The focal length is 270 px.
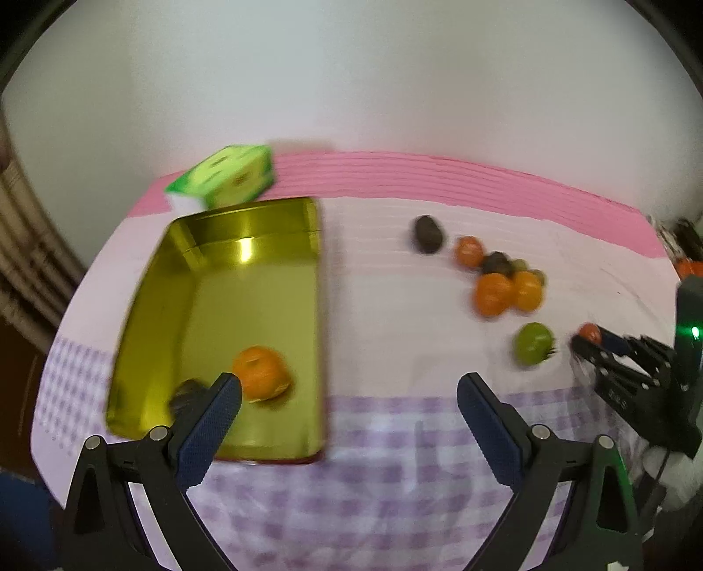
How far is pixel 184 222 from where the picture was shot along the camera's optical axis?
0.845ft

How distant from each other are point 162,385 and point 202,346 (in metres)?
0.056

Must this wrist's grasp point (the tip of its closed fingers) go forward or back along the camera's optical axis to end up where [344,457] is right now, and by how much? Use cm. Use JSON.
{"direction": "forward", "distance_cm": 3.7}

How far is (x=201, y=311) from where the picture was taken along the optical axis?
23.9 centimetres

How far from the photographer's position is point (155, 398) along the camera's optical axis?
0.186 m

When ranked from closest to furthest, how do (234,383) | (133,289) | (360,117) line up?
(234,383) → (133,289) → (360,117)

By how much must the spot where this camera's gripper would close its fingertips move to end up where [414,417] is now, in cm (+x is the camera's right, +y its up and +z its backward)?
(4.7, -5.3, -5.2)

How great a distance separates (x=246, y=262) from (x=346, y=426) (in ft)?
0.633

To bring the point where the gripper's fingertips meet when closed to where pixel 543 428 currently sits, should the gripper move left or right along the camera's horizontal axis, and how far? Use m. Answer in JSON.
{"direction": "right", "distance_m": 0.062}

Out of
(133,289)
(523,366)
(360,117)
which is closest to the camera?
(523,366)

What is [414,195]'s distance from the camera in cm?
34.0

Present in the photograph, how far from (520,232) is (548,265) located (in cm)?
6.1

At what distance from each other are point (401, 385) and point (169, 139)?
22.84 inches

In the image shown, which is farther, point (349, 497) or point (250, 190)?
point (250, 190)

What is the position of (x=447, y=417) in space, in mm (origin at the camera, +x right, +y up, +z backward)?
(73, -89, -180)

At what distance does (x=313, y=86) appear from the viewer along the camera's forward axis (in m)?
0.328

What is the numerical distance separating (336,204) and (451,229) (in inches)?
5.73

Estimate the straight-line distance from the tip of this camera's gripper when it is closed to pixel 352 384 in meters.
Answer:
0.076

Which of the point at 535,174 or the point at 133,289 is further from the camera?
the point at 535,174

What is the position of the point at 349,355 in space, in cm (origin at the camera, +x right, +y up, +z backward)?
(0.0, -4.6, -21.5)

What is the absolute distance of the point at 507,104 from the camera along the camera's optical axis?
30.6cm

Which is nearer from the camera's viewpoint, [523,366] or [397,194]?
[523,366]

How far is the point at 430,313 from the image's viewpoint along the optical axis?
235mm

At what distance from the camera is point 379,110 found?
1.178 feet

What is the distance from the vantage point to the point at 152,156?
40.4 centimetres

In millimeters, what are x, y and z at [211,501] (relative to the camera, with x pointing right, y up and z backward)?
(-104, -154, -142)

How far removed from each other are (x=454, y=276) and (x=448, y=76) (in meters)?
0.325
